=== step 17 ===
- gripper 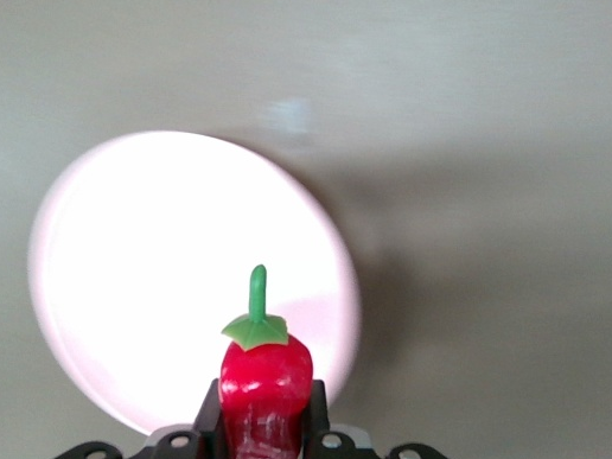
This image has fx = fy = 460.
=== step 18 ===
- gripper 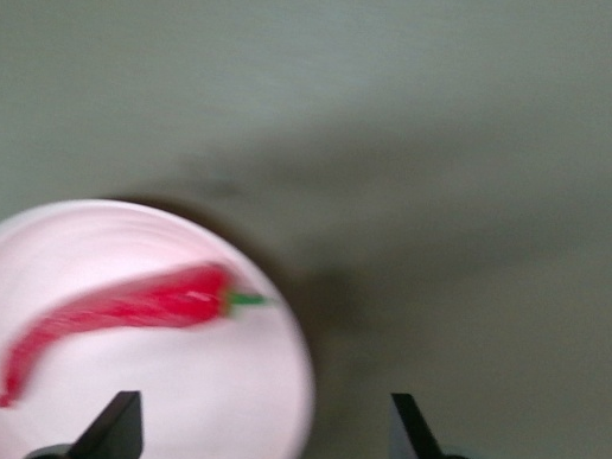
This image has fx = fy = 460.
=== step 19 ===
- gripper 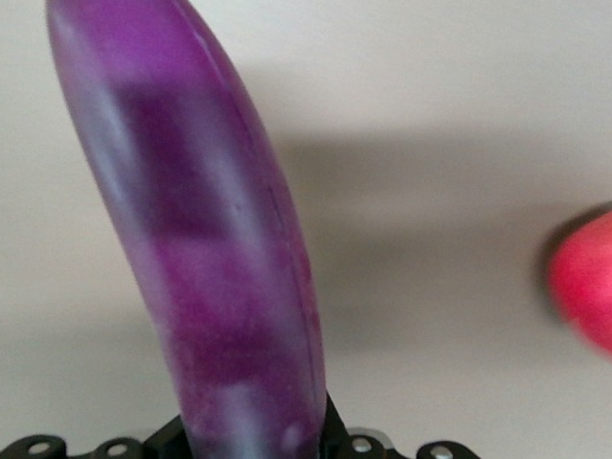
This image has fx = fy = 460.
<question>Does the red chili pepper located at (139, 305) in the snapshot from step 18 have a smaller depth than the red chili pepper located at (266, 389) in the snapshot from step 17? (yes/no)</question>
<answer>no</answer>
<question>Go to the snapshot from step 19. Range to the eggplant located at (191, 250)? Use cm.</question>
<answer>7.9 cm</answer>
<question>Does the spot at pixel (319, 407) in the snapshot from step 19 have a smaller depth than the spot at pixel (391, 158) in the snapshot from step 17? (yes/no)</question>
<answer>yes</answer>
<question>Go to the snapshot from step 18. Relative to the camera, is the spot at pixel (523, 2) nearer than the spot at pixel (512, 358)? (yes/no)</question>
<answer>yes</answer>
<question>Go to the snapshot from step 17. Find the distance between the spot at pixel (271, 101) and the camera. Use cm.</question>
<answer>25.3 cm</answer>
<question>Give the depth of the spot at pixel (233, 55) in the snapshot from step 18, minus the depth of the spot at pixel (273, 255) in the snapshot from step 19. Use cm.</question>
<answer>13.6 cm</answer>
